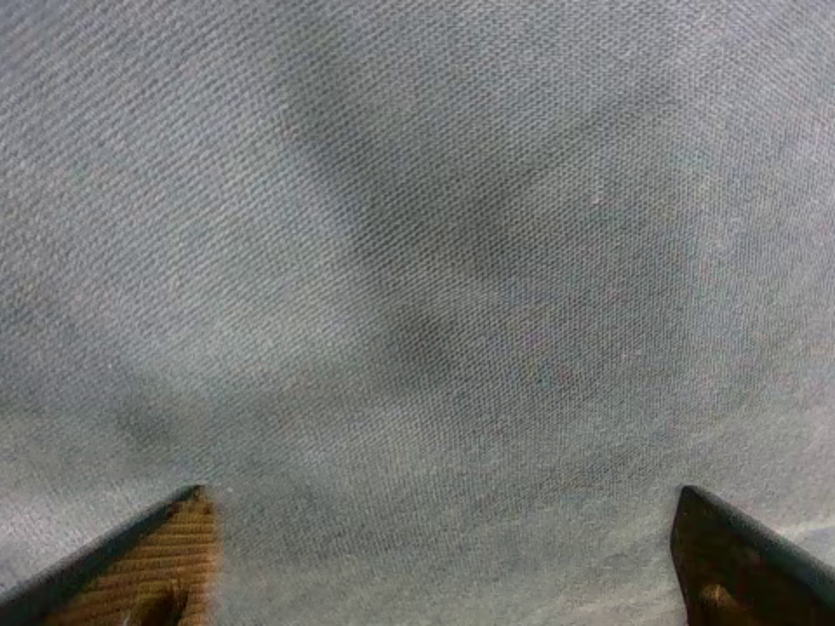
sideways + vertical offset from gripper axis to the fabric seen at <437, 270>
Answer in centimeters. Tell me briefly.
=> Move the gripper 0.1 cm left and 3.3 cm up.
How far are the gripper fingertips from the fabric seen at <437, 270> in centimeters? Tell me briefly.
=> Roughly 4.4 cm.
